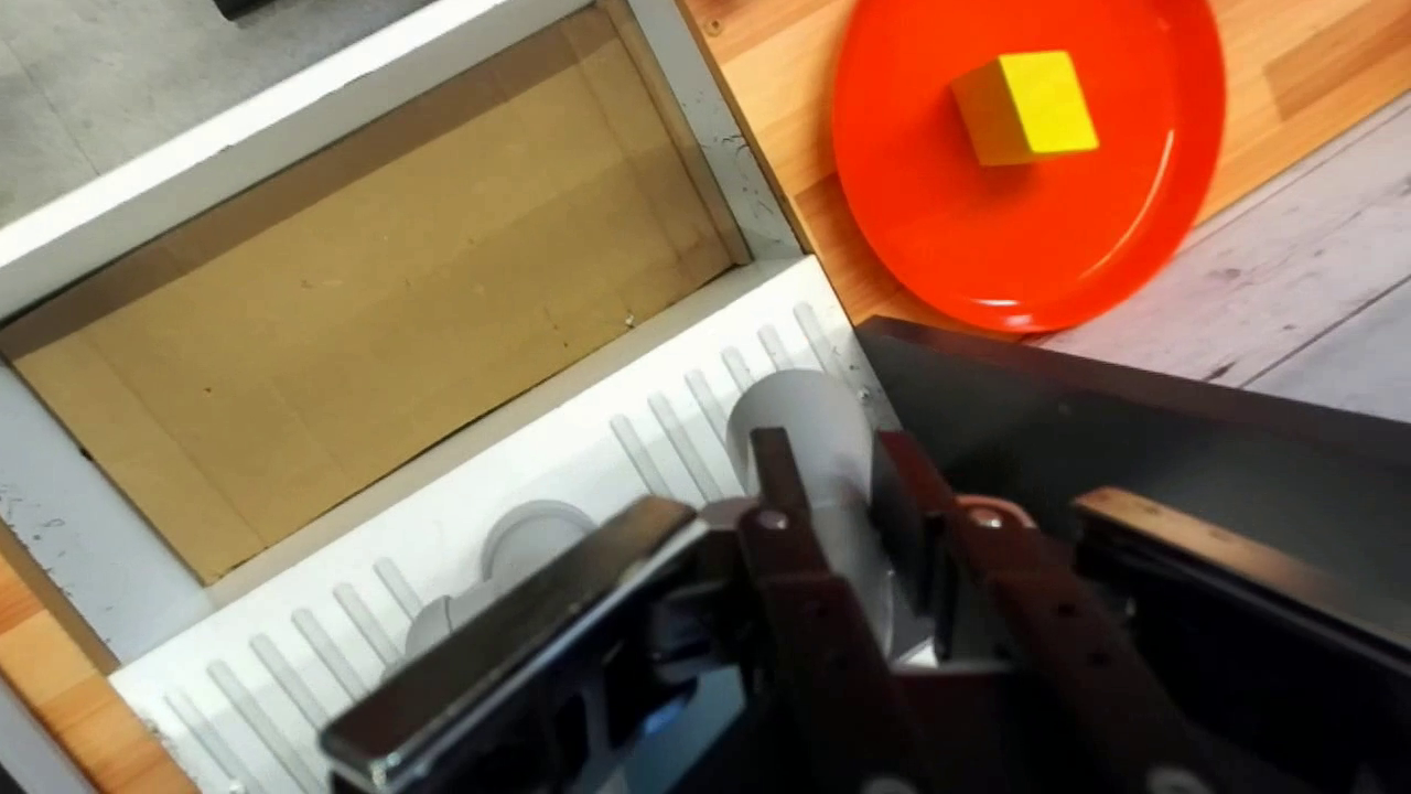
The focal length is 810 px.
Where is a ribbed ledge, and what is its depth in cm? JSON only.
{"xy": [589, 440], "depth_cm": 34.1}
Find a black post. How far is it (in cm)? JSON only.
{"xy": [1035, 424], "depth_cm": 23.2}
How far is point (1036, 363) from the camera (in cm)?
22.5
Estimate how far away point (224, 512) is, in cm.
40.6
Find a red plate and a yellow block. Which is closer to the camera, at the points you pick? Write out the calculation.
Red plate: at (916, 237), depth ≈ 33.6 cm
Yellow block: at (1041, 109), depth ≈ 29.4 cm
Depths: 29.4 < 33.6
Closer: yellow block
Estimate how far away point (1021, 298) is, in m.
0.349
